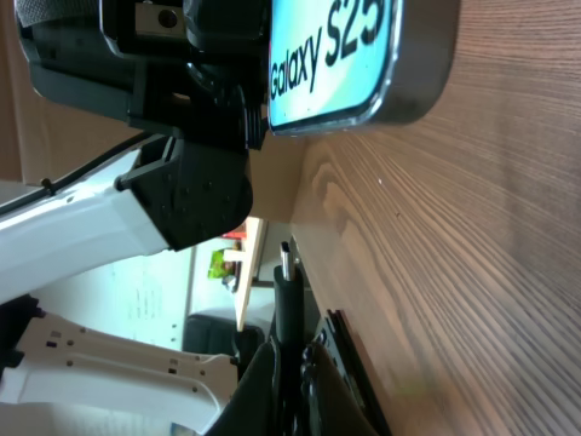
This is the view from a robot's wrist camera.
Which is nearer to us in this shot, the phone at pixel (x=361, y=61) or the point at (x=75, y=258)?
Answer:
The phone at pixel (x=361, y=61), by the look of it.
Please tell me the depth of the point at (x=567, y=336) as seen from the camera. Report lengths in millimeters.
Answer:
Estimated at 220 millimeters.
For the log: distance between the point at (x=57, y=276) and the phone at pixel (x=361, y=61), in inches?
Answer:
About 11.0 inches.
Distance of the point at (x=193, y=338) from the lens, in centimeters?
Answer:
Looks like 256.0 centimeters.
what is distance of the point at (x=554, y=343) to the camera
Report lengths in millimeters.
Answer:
Its depth is about 228 millimeters.
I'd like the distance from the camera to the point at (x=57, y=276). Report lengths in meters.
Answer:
0.263 meters from the camera.
